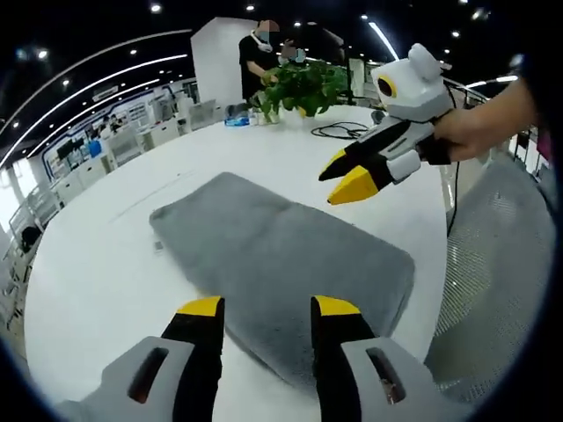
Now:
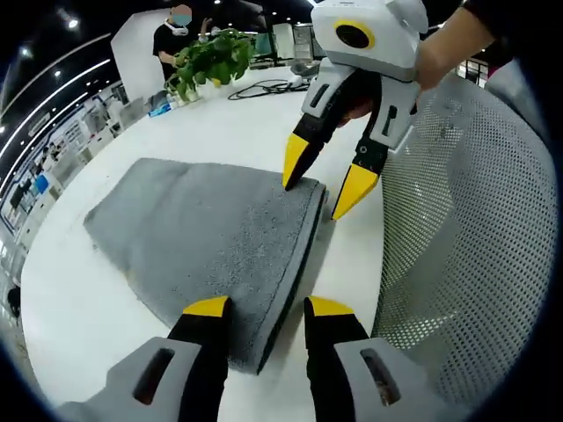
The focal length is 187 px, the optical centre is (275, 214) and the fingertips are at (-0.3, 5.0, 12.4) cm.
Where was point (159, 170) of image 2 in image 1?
[251, 196]
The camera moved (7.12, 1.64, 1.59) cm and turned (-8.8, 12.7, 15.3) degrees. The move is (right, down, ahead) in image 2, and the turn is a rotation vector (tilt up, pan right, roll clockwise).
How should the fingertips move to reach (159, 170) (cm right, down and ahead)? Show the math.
Match in image 1: (251, 196)
Lens distortion: too large to triangulate
Estimated depth: about 23.8 cm
Right of the camera: about -17.5 cm
Down from the camera: about -6.5 cm
From the fingertips = (right, down, depth) - fingertips = (-17.5, -6.5, 23.8) - (-0.3, 5.0, 12.4) = (-17.2, -11.5, 11.4) cm
Between the fingers? no
